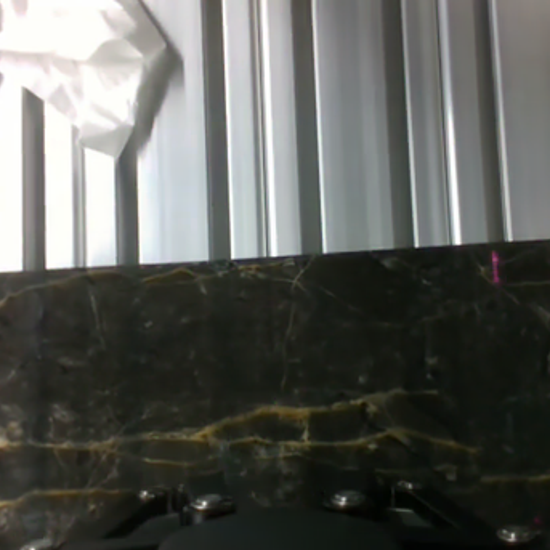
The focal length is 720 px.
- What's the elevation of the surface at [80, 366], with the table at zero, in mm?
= 0
